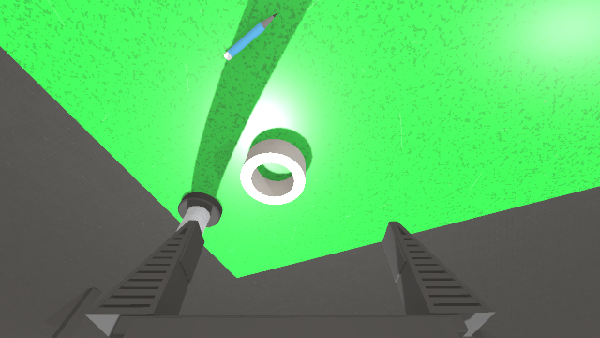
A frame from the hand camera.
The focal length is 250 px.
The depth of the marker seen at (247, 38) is 0.350 m.
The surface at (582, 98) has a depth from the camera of 0.392 m.
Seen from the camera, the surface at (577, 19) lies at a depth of 0.334 m.
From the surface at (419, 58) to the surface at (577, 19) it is 0.201 m.
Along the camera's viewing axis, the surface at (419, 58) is 0.368 m out.
